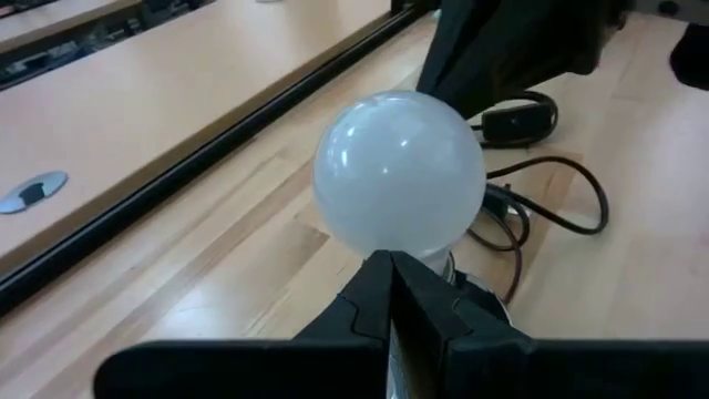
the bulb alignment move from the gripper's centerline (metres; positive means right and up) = +0.003, +0.028
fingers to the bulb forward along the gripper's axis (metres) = 0.011
